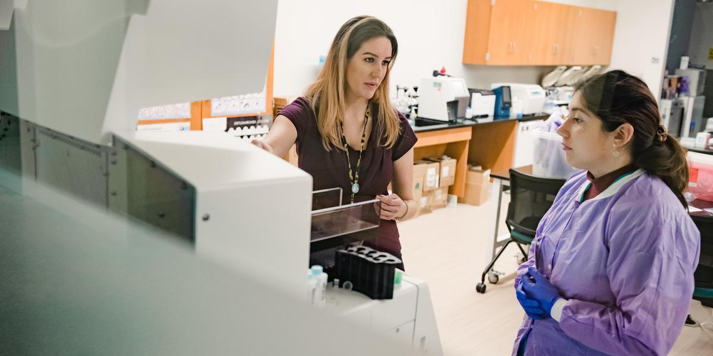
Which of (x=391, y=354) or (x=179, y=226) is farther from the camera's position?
(x=179, y=226)

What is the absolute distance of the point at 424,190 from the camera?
2.82m

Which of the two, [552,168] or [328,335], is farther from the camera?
[552,168]

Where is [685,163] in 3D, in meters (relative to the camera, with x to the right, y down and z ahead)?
(0.58, -0.03, 1.02)

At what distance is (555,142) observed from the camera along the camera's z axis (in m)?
2.10

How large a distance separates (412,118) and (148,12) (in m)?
2.85

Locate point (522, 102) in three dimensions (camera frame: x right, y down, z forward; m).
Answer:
(1.22, -0.56, 4.27)

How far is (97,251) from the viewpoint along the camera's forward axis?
1139 millimetres

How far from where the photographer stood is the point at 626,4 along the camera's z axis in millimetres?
1961

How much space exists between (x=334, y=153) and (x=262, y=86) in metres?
0.53

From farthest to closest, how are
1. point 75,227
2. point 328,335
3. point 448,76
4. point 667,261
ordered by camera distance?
1. point 448,76
2. point 75,227
3. point 667,261
4. point 328,335

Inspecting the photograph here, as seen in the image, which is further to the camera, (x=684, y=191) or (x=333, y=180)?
(x=333, y=180)

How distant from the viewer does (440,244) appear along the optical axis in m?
2.43

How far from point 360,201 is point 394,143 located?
0.23 metres

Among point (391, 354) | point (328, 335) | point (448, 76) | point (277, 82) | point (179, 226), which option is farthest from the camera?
point (448, 76)

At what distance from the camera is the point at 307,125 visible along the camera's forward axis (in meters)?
1.33

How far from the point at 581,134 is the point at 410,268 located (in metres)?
0.62

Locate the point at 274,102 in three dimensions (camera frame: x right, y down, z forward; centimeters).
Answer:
(-38, -35, 271)

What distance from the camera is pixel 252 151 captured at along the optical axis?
0.66m

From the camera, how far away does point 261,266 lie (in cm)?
61

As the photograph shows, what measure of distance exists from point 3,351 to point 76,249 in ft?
0.79

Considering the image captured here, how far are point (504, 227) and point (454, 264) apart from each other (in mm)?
670

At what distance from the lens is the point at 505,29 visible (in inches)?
171
